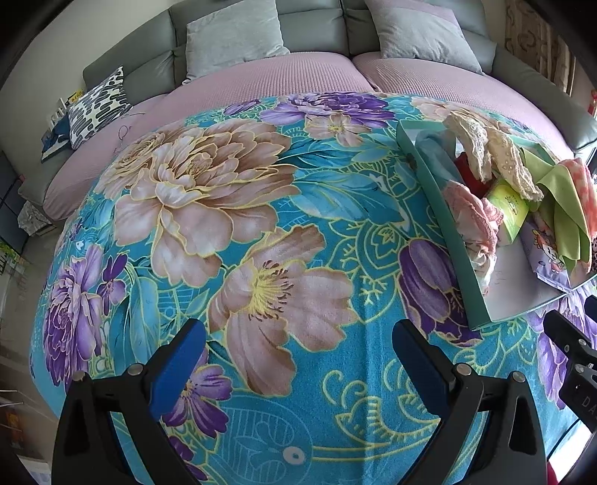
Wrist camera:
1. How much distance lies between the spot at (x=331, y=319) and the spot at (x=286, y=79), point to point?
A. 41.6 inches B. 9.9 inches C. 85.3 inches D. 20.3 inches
D. 20.3 inches
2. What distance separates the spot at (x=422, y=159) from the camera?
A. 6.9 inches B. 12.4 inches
A. 6.9 inches
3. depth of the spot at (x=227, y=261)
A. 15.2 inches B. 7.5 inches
B. 7.5 inches
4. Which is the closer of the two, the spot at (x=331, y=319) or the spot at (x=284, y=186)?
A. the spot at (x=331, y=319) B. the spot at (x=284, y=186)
A. the spot at (x=331, y=319)
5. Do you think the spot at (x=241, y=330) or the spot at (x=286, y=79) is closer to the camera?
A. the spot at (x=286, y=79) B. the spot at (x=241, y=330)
B. the spot at (x=241, y=330)
